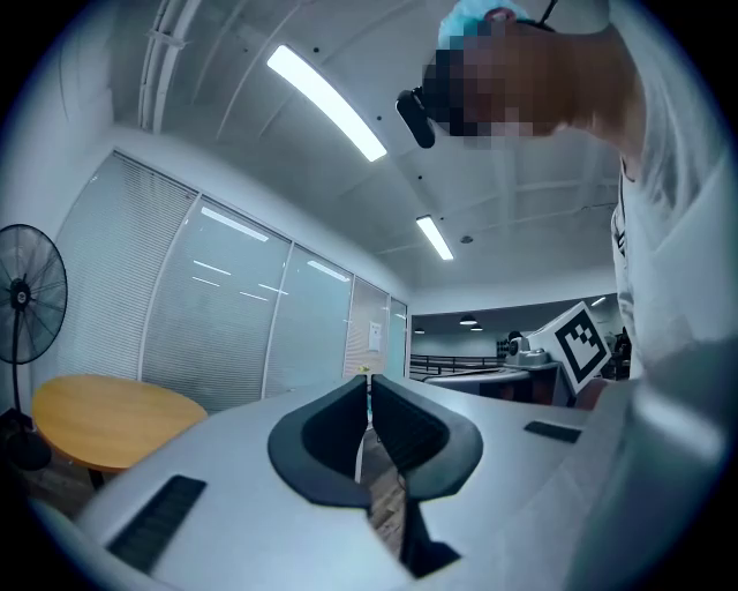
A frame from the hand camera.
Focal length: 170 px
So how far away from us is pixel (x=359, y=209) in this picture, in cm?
About 286.6 cm.

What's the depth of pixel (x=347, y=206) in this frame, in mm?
2676 mm, roughly.

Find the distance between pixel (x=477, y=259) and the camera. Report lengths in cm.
About 348.3 cm.

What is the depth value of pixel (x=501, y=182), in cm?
I'd say 204.3 cm.

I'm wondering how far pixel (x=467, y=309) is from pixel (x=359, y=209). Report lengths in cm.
That's roughly 298.7 cm.

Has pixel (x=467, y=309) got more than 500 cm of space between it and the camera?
No

